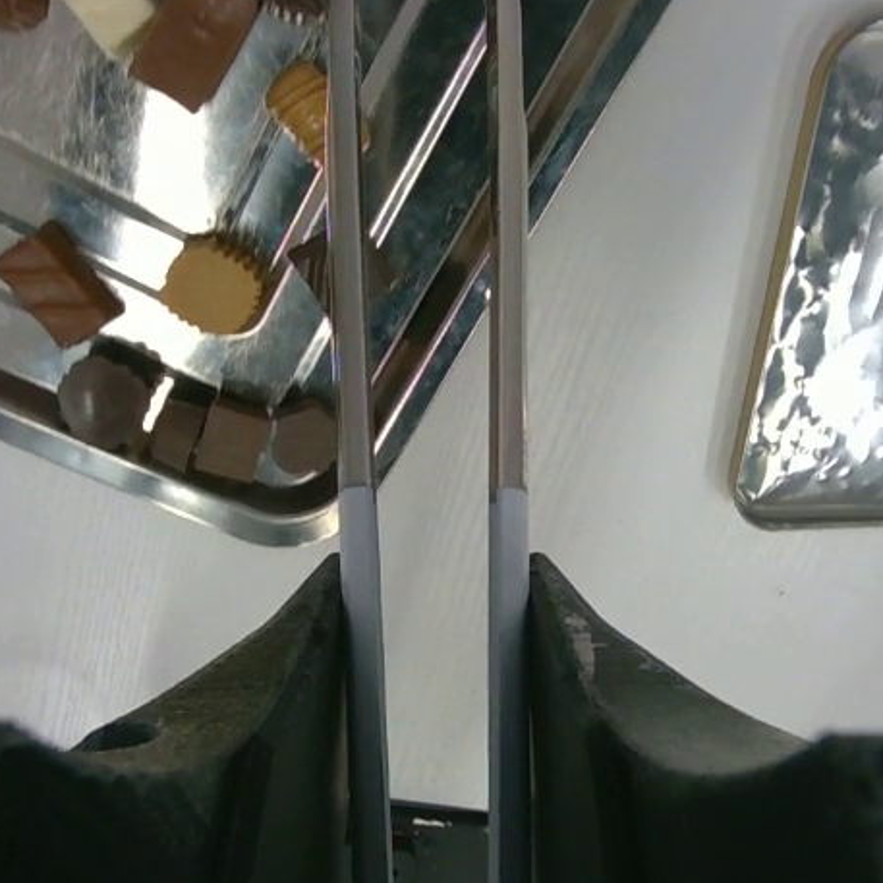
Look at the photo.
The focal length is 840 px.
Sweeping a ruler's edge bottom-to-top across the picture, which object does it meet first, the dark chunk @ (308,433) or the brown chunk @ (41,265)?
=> the dark chunk
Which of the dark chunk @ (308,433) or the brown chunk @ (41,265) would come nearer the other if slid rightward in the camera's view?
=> the brown chunk
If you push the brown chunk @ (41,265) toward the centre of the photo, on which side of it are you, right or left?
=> left
